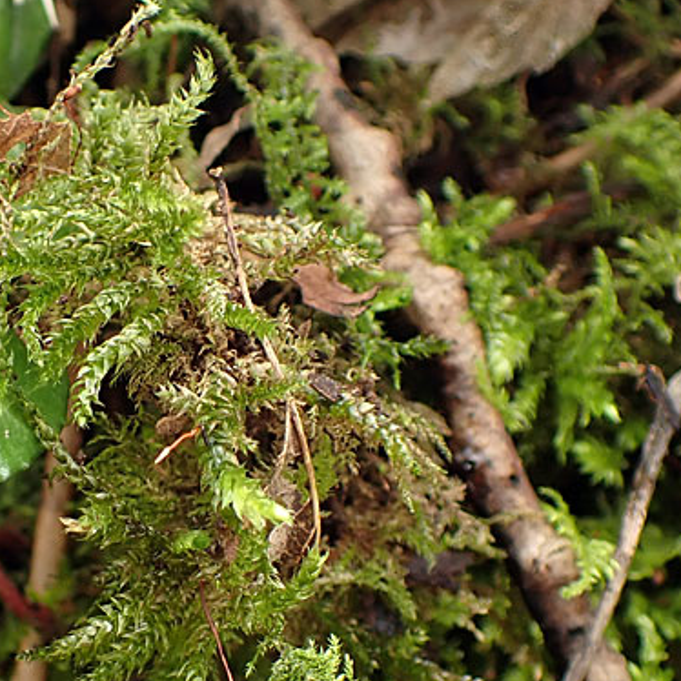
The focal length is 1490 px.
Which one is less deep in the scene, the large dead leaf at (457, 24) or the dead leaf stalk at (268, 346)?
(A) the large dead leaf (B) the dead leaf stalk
B
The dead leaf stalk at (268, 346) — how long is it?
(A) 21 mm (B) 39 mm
B
